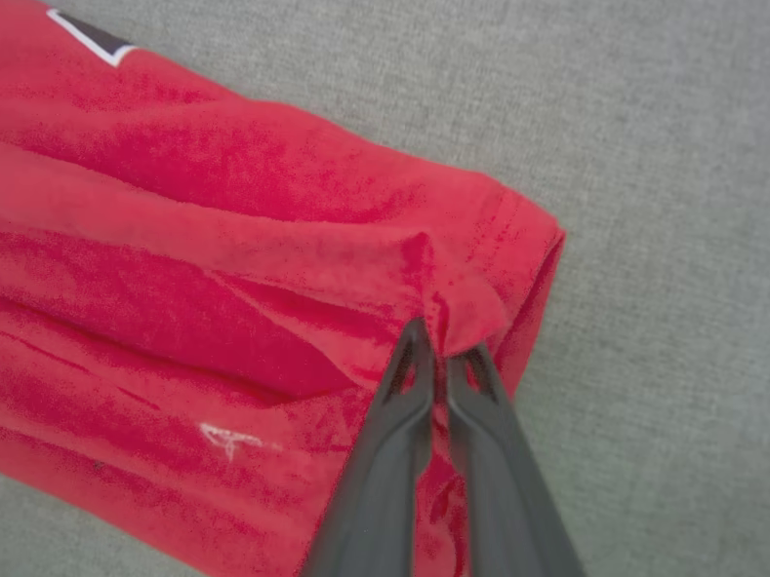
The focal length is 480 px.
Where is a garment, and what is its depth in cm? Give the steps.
Position in the image: (130, 258)
Edge pixels: (40, 488), (202, 78)
Size in the image = √((202 − 40)² + (488 − 78)²) = 441 px
True size ≈ 14.3 cm
Distance from the camera = focal length × true size ÷ size in the image = 480 × 14.3 ÷ 441 = 15.6 cm
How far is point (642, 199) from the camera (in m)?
0.148
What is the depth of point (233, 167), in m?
0.146
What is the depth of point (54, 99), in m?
0.152
